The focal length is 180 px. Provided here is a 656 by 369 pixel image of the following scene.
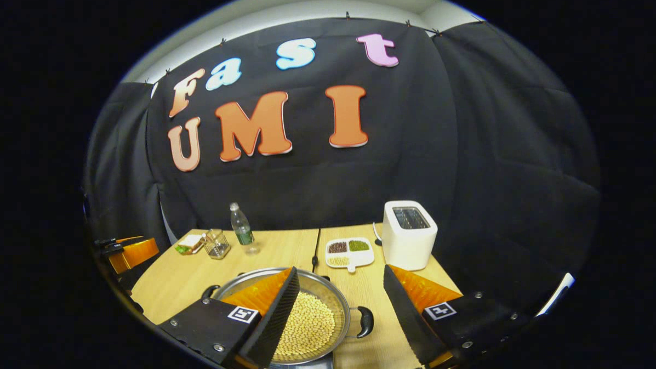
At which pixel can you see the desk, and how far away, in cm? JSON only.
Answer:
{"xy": [425, 266], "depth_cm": 38.7}

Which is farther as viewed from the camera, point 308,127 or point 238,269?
point 308,127

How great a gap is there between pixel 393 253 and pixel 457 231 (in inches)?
23.66

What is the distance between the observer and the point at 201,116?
2.062ft

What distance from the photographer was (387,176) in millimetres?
718

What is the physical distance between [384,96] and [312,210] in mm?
645

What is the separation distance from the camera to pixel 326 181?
0.73 m

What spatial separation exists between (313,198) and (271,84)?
0.60 metres

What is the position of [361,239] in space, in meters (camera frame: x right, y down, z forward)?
(0.117, 0.218, 0.573)

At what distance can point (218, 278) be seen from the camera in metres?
0.40

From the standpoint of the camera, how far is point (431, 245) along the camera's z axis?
359 mm

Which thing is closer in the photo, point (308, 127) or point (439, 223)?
point (308, 127)

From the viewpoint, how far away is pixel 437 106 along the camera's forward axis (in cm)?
61.5

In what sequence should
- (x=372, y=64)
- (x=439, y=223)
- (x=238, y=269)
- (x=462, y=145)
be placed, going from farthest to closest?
(x=439, y=223) > (x=462, y=145) > (x=372, y=64) > (x=238, y=269)

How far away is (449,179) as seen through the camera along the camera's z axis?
2.326 ft

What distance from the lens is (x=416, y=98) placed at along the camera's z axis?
2.010ft

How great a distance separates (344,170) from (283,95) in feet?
1.46

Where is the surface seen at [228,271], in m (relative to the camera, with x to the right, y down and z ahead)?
(-0.333, 0.317, 0.442)
